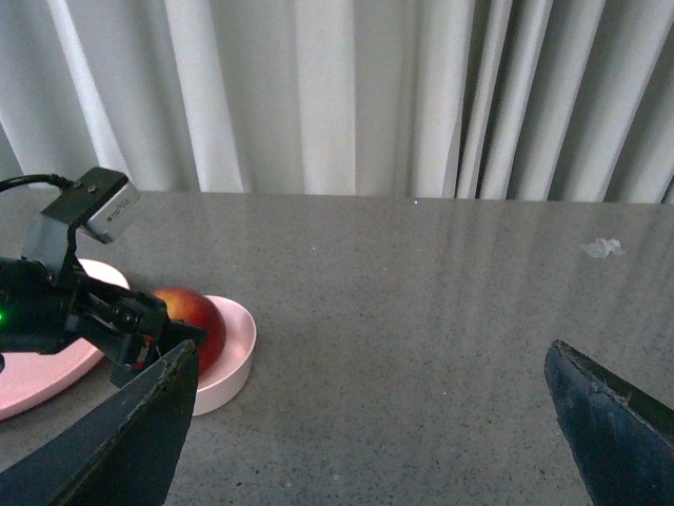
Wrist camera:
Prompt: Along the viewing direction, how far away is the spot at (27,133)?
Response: 704 mm.

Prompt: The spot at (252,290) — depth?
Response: 498 mm.

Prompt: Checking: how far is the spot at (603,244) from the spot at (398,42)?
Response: 407 mm.

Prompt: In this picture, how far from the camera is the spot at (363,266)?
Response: 541 mm.

